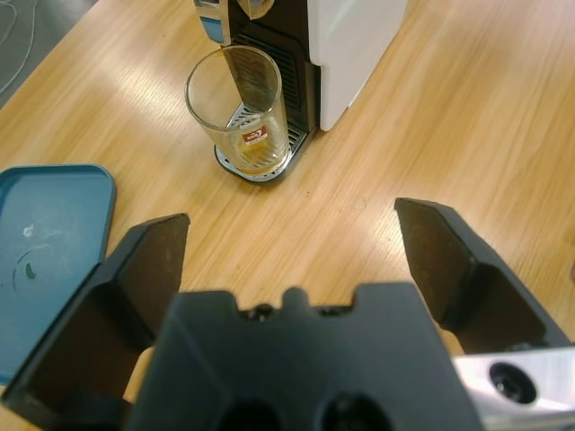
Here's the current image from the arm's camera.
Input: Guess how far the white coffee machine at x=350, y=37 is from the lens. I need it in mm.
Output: ~205 mm
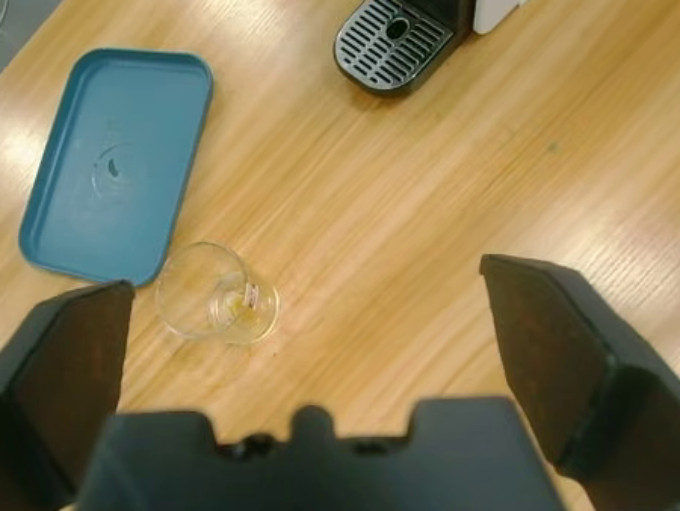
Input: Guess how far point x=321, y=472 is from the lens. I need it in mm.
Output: ~48 mm
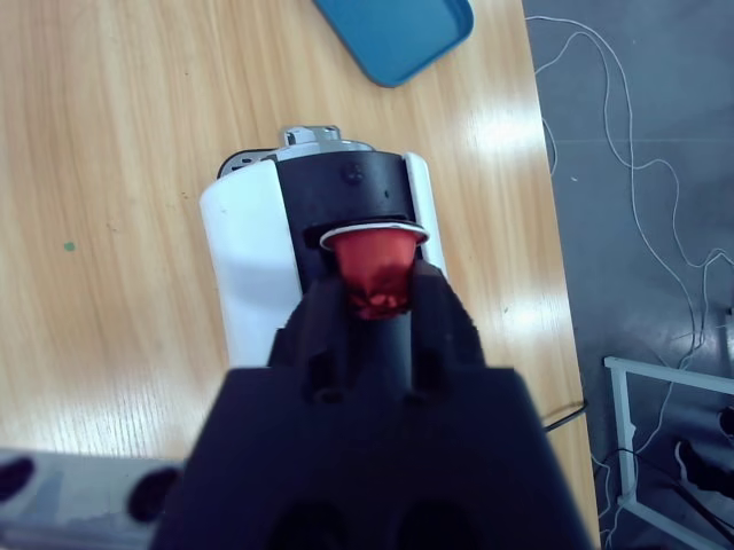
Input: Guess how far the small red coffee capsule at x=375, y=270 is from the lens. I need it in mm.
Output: ~105 mm
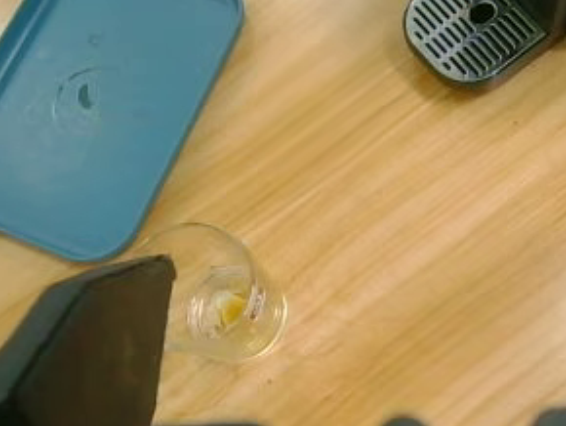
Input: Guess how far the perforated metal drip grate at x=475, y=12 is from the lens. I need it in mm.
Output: ~408 mm
